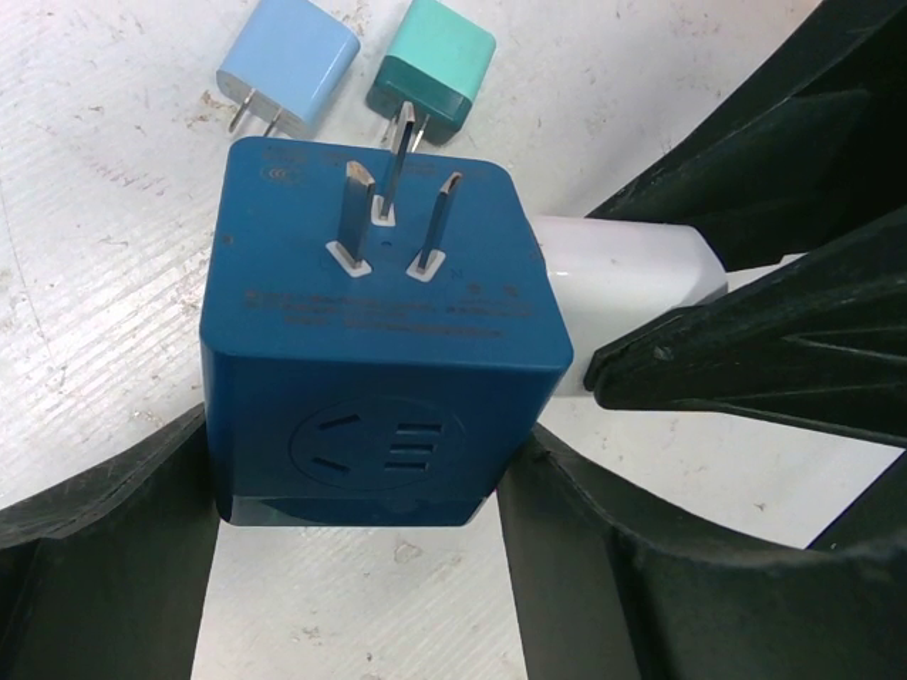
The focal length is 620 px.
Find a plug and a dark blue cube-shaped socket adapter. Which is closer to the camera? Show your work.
Plug: at (287, 60), depth ≈ 23.5 cm
Dark blue cube-shaped socket adapter: at (388, 356), depth ≈ 9.3 cm
Compare the depths: 9.3 < 23.5
Answer: dark blue cube-shaped socket adapter
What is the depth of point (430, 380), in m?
0.096
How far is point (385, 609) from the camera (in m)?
0.275
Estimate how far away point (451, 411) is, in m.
0.102
